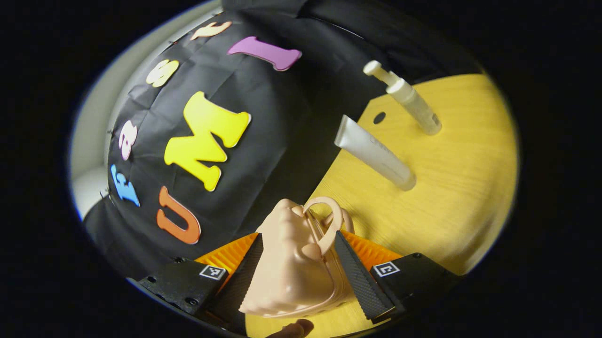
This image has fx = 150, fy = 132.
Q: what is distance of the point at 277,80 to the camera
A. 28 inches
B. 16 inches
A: B.
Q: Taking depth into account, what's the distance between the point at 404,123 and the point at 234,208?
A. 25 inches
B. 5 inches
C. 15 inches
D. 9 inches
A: A.
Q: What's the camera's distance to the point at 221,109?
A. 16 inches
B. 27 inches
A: A.
